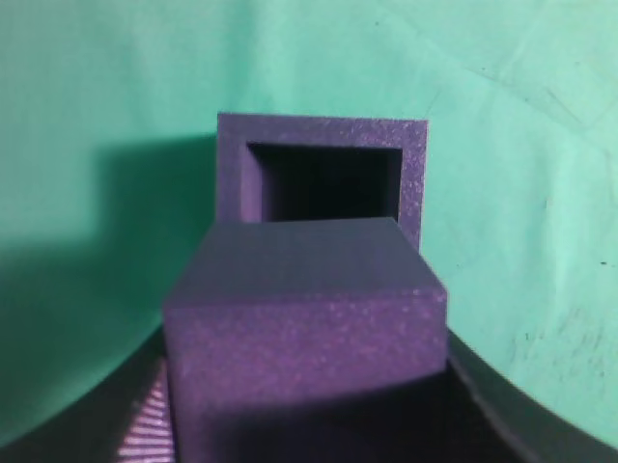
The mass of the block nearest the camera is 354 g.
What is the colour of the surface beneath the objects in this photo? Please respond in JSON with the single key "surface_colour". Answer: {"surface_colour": "green"}
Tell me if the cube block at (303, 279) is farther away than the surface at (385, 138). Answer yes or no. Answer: no
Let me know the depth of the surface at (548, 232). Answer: approximately 0.265 metres
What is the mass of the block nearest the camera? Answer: 354 g
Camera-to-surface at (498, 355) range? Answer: approximately 0.269 metres
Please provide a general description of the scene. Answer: A purple block is in the foreground, close to the camera, with dark gripper parts visible at the lower edge of the view. Beyond it, a second purple block with a rectangular opening rests on a green surface bearing faint creases and dark marks.
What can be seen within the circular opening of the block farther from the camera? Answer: The opening is rectangular, not circular; its interior is dark.
